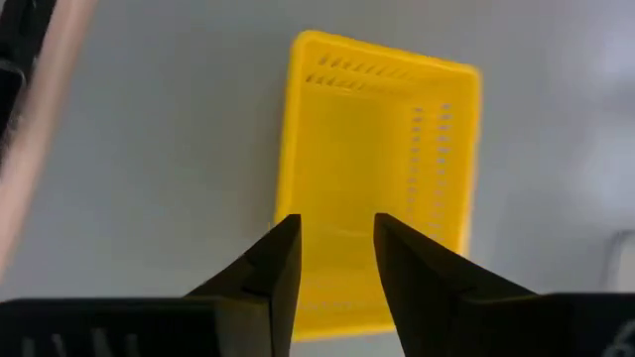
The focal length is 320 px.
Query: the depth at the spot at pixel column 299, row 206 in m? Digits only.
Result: 0.22
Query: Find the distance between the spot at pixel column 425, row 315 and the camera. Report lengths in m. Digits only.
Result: 0.07
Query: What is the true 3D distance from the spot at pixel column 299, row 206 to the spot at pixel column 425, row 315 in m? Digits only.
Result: 0.15
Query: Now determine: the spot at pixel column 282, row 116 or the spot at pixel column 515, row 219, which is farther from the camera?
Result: spot at pixel column 515, row 219
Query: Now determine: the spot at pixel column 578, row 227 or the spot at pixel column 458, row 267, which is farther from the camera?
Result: spot at pixel column 578, row 227
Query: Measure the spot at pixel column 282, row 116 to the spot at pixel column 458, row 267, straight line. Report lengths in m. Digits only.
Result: 0.16
